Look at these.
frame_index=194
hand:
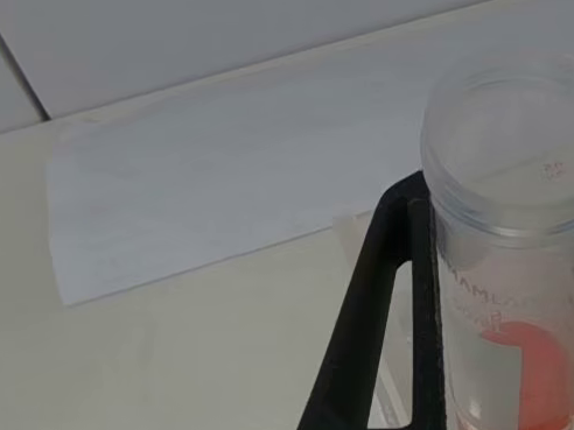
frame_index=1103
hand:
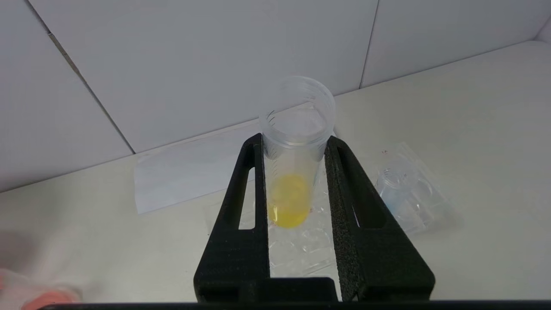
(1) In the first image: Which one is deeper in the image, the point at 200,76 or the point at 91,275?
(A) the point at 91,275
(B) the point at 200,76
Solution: B
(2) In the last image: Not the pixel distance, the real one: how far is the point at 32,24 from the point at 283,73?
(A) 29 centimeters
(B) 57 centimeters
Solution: A
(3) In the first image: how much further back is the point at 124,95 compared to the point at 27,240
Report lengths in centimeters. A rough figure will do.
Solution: 5 centimeters.
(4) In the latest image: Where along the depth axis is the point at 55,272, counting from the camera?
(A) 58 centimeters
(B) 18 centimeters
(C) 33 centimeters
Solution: C
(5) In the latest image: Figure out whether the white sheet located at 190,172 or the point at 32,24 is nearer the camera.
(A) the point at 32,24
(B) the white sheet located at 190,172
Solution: A
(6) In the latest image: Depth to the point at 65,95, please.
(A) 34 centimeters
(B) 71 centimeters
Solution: A
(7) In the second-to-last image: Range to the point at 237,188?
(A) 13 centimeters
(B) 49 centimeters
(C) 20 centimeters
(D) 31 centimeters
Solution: D
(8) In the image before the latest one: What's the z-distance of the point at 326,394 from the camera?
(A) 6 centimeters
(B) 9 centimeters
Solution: B
